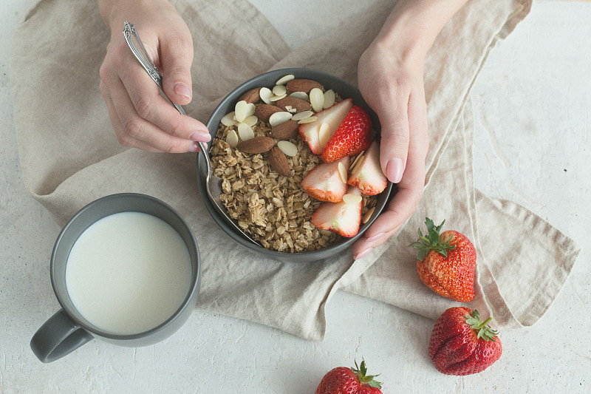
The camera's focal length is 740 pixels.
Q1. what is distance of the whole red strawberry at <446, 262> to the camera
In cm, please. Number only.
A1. 51.7

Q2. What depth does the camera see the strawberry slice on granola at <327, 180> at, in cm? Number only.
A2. 49.3

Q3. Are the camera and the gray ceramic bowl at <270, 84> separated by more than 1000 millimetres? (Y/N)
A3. N

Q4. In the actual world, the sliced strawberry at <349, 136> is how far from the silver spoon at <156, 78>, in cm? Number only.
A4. 13.4

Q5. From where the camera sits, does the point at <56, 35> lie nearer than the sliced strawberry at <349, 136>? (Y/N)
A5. N

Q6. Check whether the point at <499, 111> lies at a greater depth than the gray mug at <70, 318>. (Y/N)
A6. Y

